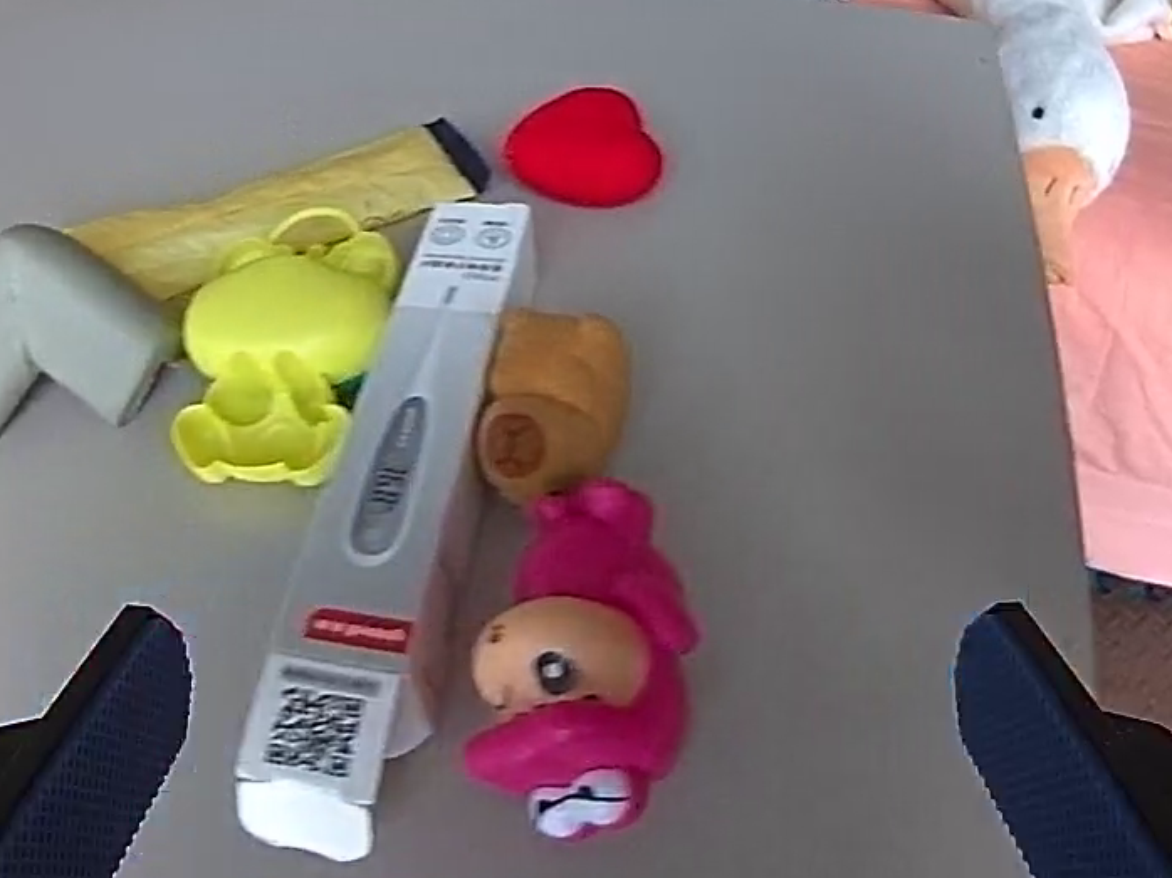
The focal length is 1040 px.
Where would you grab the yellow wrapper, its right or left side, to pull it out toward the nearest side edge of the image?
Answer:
left
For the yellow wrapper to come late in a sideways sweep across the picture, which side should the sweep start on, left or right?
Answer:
right
